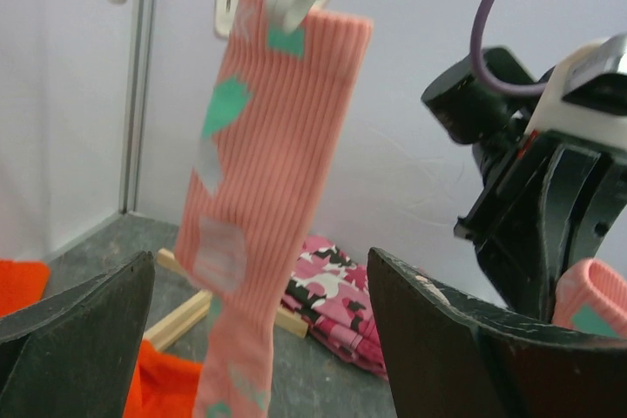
- the orange garment at column 162, row 394 depth (from camera): 39.4 cm
- fingertip-to-orange garment at column 162, row 394 lateral offset: Left: 10.5 cm
